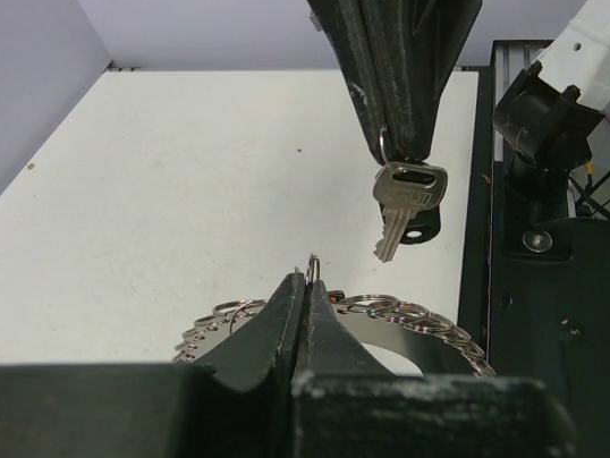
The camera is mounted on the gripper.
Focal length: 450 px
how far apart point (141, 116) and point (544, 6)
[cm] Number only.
65.7
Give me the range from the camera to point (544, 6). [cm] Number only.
63.7
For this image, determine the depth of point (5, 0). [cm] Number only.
70.6
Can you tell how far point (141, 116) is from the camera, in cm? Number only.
77.2
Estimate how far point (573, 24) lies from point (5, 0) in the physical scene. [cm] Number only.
79.1
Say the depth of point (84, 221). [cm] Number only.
63.8
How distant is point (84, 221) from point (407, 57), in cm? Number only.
60.5
